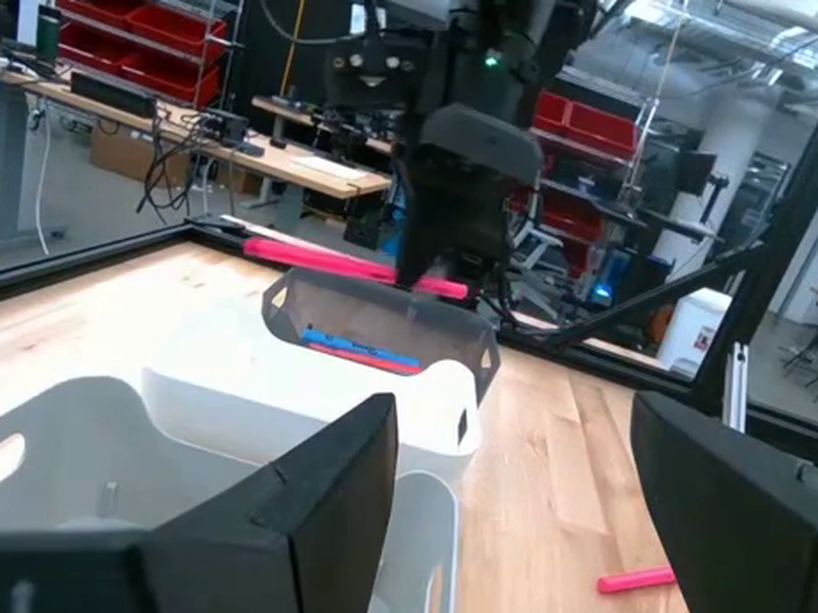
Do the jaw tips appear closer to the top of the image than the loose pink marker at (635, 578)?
yes
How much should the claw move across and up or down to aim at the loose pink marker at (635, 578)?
103 millimetres to the right and 241 millimetres down
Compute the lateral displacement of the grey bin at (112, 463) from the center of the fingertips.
182 millimetres to the left
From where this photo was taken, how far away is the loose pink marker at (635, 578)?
~388 millimetres
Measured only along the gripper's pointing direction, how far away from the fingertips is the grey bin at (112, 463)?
~137 millimetres
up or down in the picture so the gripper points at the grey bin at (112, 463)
down
